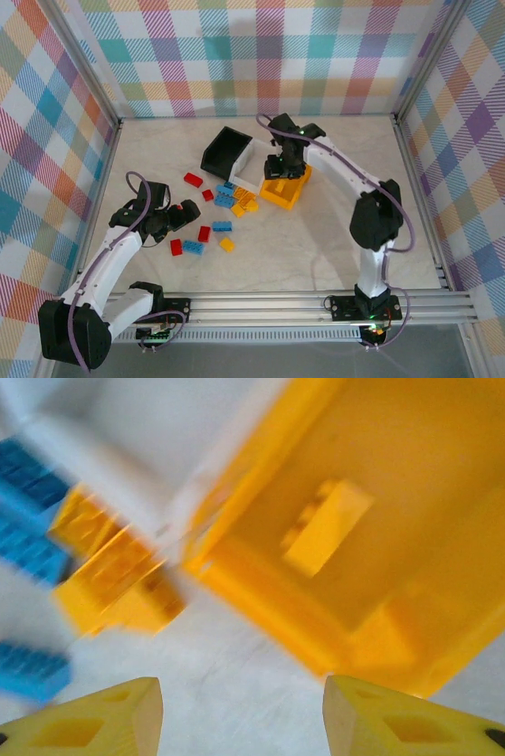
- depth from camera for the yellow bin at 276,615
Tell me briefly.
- It's 191 millimetres away.
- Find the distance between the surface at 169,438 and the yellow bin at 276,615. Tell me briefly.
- Close to 127 millimetres.
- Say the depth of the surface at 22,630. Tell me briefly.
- Estimated at 271 millimetres.
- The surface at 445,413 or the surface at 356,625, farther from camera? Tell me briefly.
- The surface at 356,625 is the more distant one.
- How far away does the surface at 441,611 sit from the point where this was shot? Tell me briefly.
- 164 millimetres, roughly.
